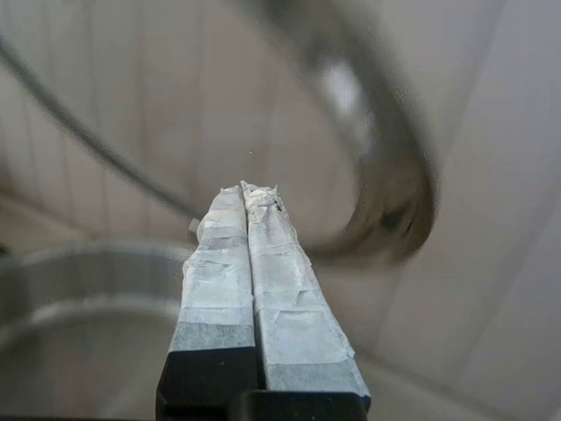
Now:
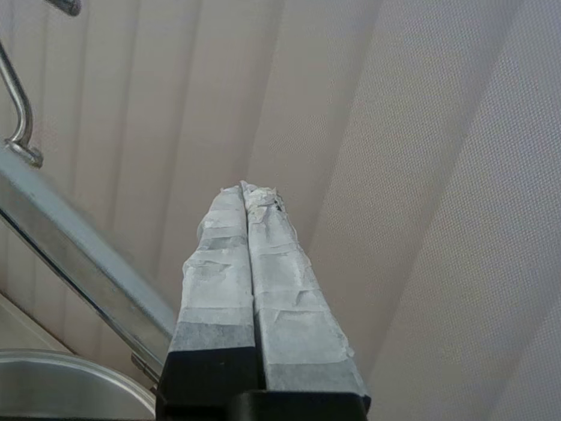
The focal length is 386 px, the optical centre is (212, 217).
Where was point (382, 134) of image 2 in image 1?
out of view
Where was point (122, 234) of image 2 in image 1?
[157, 115]
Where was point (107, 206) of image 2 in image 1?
[137, 89]
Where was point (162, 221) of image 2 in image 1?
[199, 90]
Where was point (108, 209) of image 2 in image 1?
[138, 91]
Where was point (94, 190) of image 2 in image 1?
[119, 75]
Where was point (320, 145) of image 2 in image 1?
out of view
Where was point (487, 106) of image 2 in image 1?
out of view
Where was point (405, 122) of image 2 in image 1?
out of view
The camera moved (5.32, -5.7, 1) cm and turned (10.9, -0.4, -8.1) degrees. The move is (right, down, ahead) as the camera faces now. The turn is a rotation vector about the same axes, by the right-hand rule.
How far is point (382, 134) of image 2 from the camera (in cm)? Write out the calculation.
Same point in image 1: out of view, so can't triangulate
Depth by eye ~ 25.5 cm
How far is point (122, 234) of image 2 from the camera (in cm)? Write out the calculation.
Same point in image 1: (157, 115)
Lens distortion: small
With the camera's turn undone = (157, 115) rotated by (-10.9, 0.4, 8.1) degrees = (171, 184)
Disparity in y = 184 - 234 = -50 px
Pixels from centre = 184 - 217 = -33 px
Depth = (focal length * move down - pixels from centre * move ahead) / disparity = (386 * (-5.7) - (-33) * 1) / (-50) = (-2200.2 - (-33)) / (-50) = -2167.2 / (-50) = 43.3 cm
